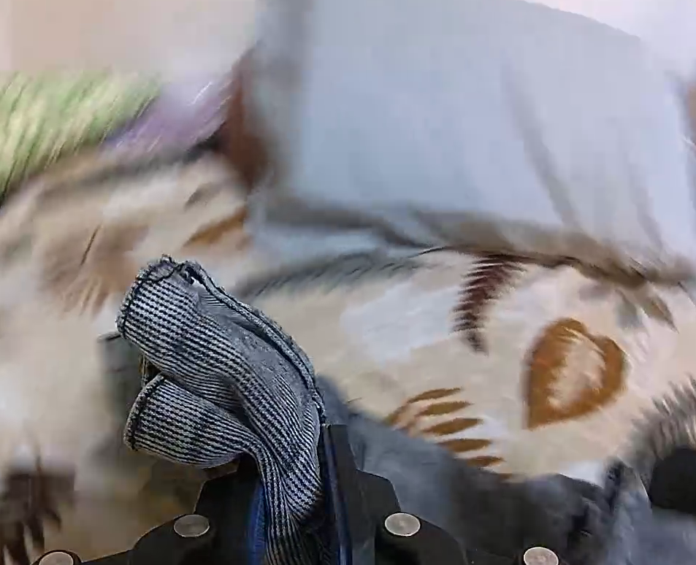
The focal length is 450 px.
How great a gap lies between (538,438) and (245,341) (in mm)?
225

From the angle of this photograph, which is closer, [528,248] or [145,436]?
[145,436]

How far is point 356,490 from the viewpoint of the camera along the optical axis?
0.086 meters

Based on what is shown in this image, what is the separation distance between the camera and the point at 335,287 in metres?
0.332

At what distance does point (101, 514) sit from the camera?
0.173 metres

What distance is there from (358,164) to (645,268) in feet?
0.874

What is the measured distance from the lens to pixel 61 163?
39.1 cm

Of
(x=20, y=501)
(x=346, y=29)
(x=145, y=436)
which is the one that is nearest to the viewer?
(x=145, y=436)

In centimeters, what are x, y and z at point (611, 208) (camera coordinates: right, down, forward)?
(22.2, -6.5, 32.7)

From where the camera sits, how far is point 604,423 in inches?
10.60

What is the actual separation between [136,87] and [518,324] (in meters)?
0.494

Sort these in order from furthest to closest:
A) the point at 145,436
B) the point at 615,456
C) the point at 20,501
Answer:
the point at 615,456 → the point at 20,501 → the point at 145,436

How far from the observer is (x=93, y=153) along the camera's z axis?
409 millimetres

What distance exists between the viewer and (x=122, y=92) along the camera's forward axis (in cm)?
45.5

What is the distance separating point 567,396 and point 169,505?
0.860ft

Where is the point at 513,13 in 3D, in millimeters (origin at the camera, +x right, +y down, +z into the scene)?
(158, -247, 339)

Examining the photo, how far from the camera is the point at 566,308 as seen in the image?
1.164ft

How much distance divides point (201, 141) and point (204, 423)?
0.442 m

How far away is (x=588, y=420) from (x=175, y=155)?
17.67 inches

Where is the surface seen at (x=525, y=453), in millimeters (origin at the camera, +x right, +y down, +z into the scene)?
(111, 101, 246)

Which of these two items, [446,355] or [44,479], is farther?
[446,355]

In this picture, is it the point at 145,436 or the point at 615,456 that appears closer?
the point at 145,436

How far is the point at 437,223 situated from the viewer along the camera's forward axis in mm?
334
